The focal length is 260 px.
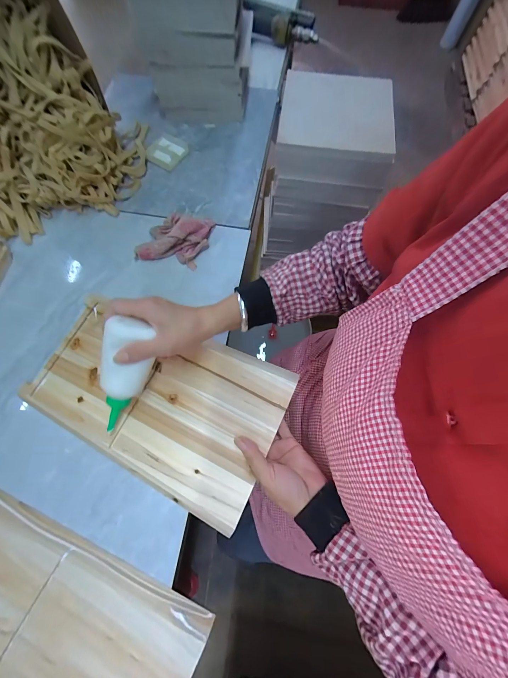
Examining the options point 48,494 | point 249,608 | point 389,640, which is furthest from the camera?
point 249,608

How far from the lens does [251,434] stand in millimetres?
373

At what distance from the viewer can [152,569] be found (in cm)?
34.2

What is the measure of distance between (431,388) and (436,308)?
0.179ft

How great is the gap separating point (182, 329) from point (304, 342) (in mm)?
285

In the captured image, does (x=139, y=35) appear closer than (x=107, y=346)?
No

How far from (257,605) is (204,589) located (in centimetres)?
18.9

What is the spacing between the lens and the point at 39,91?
0.463 m

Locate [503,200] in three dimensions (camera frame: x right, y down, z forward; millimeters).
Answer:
(138, -76, 146)

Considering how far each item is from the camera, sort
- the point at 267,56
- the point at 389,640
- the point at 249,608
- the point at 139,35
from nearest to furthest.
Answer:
1. the point at 389,640
2. the point at 139,35
3. the point at 267,56
4. the point at 249,608

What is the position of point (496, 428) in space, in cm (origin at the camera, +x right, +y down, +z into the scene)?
(12.9, 4.7, 14.1)

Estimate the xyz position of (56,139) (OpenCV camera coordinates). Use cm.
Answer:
(-35.2, -35.5, 47.1)

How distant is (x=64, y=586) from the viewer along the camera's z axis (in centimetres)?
32.6

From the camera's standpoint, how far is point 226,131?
1.904 ft

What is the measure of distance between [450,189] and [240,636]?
1266mm

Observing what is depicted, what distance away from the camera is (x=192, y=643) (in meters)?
0.306

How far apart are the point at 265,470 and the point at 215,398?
11.9 cm

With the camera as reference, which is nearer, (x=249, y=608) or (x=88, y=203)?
(x=88, y=203)

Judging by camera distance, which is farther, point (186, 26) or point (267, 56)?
point (267, 56)

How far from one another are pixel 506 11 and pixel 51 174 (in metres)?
2.198

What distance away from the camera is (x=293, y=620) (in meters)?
0.896

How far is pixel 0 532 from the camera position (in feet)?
1.125

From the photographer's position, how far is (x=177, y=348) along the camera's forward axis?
1.070ft
